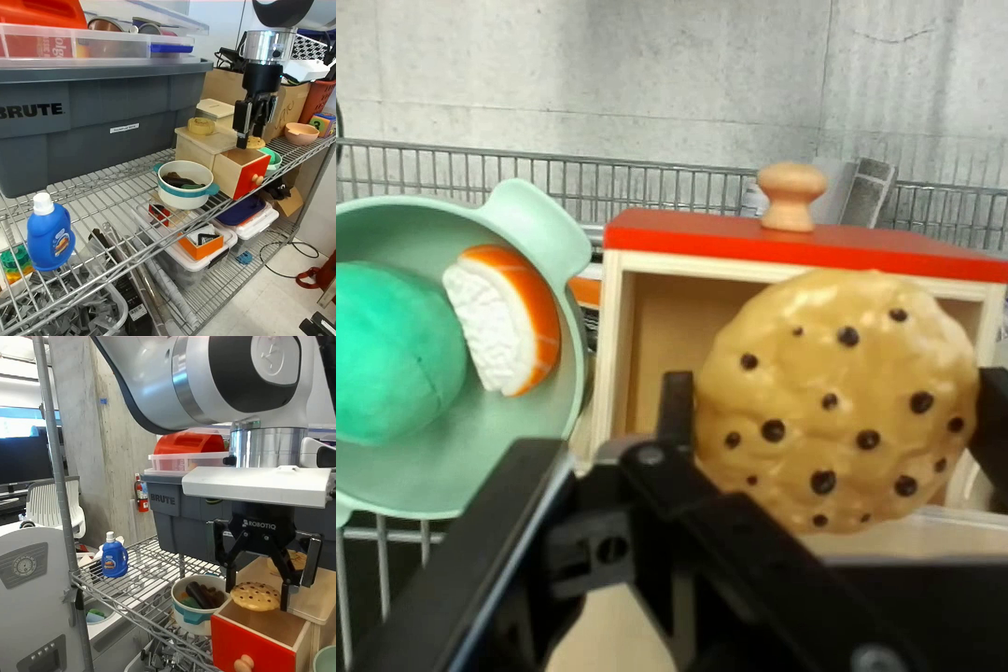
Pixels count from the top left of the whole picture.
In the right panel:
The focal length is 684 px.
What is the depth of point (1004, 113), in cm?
94.5
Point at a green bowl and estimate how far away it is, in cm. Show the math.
Pixel: (424, 499)
Edge pixels: (402, 196), (440, 518)
Apparent size = sqrt((440 - 402)^2 + (518 - 196)^2) = 324 px
Physical size: about 11.6 cm
Distance = focal length * physical size / apparent size = 684 * 11.6 / 324 = 24.5 cm
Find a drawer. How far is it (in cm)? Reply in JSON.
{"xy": [699, 237], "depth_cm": 18.6}
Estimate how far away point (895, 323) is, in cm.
15.2
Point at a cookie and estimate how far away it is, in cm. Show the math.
Pixel: (838, 412)
Edge pixels: (833, 532), (840, 269)
Apparent size = sqrt((840 - 833)^2 + (532 - 269)^2) = 263 px
Physical size: about 6.4 cm
Distance = focal length * physical size / apparent size = 684 * 6.4 / 263 = 16.6 cm
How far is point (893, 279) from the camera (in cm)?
15.6
